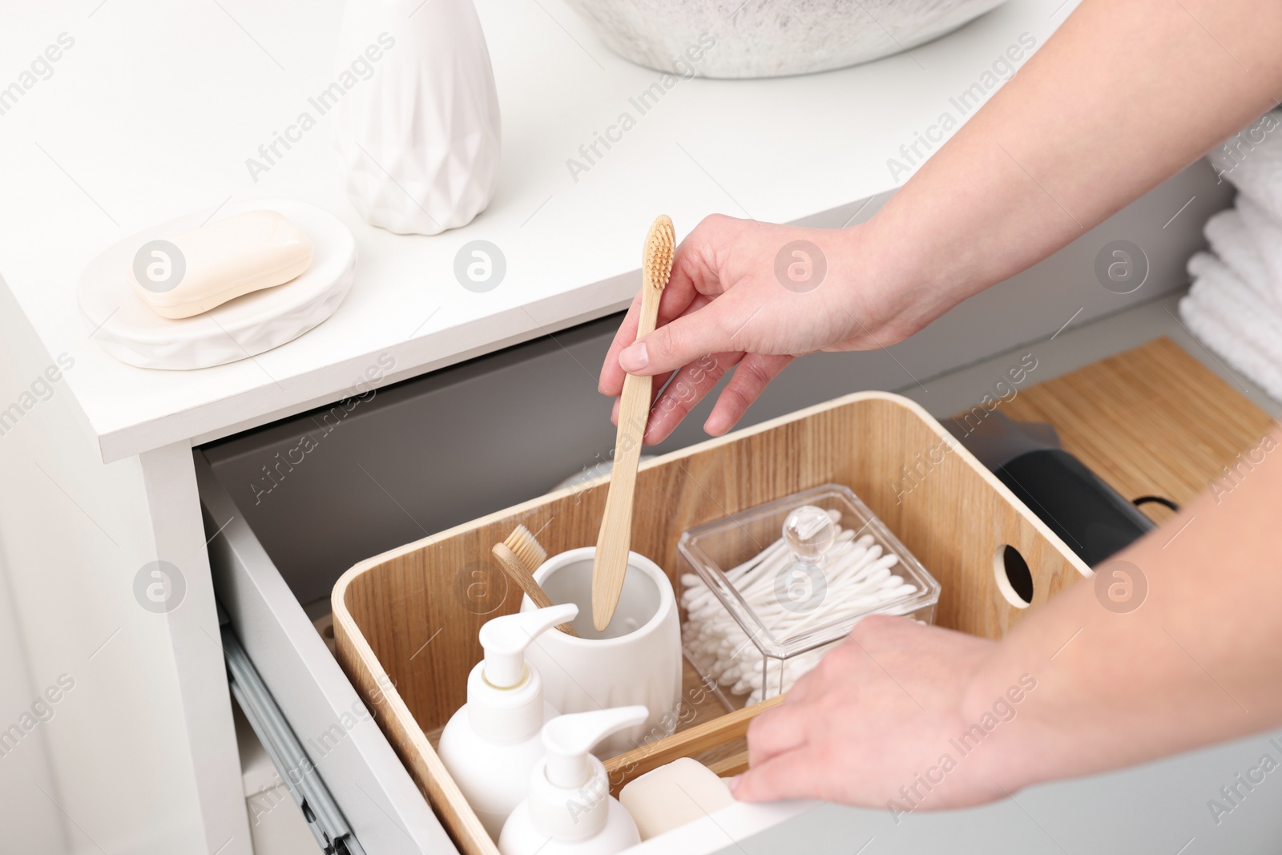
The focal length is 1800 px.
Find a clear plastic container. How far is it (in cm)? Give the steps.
Position in the image: (790, 590)
Edge pixels: (683, 634), (901, 544)
Span in the image = √((901 − 683)² + (634 − 544)²) = 236 px
Real span ≈ 11.3 cm
Distance from the camera = focal length × real span / span in the image = 1800 × 11.3 / 236 = 86.2 cm
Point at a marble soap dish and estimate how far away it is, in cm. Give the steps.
Position in the image: (226, 320)
Edge pixels: (85, 324), (354, 265)
Span in the image = √((354 − 85)² + (324 − 265)²) = 275 px
Real span ≈ 11.2 cm
Distance from the camera = focal length × real span / span in the image = 1800 × 11.2 / 275 = 73.3 cm
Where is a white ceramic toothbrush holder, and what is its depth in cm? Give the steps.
Position in the image: (615, 649)
Edge pixels: (577, 549), (647, 741)
Span in the image = √((647 − 577)² + (741 − 549)²) = 204 px
Real span ≈ 8.9 cm
Distance from the camera = focal length × real span / span in the image = 1800 × 8.9 / 204 = 78.5 cm
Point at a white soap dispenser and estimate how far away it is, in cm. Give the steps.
Position in the image: (501, 718)
Edge pixels: (481, 820), (527, 613)
Span in the image = √((527 − 481)² + (820 − 613)²) = 212 px
Real span ≈ 8.5 cm
Distance from the camera = focal length × real span / span in the image = 1800 × 8.5 / 212 = 72.2 cm
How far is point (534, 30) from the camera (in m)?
0.956
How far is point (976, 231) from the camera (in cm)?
76.8
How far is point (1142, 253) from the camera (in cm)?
121.0
